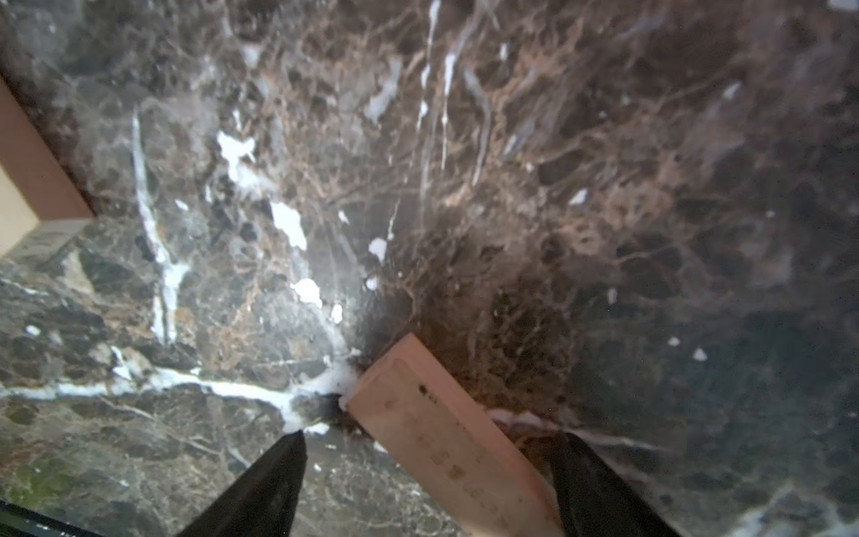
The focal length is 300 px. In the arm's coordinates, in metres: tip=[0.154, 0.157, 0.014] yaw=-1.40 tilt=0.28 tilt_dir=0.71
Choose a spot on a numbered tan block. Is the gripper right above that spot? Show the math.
Numbered tan block: pixel (446, 432)
Spot straight below the gripper: (427, 447)
Offset right in the image: about 0.007 m
Offset up in the image: about 0.011 m
Image right, in the arm's axes = (cos(yaw), sin(yaw)) = (cos(-1.40), sin(-1.40)) = (0.170, -0.985)
Image up, in the arm's axes = (-sin(yaw), cos(yaw)) = (0.985, 0.170)
Move = offset right * image right + offset up * image up = 0.007 * (0.170, -0.985) + 0.011 * (0.985, 0.170) = (0.012, -0.005) m
New position = tip + move = (0.154, 0.157) + (0.012, -0.005) = (0.166, 0.152) m
Length of the move = sqrt(0.012^2 + (-0.005)^2) = 0.013 m
Lined up (within 0.02 m)? 0.013 < 0.02, so yes
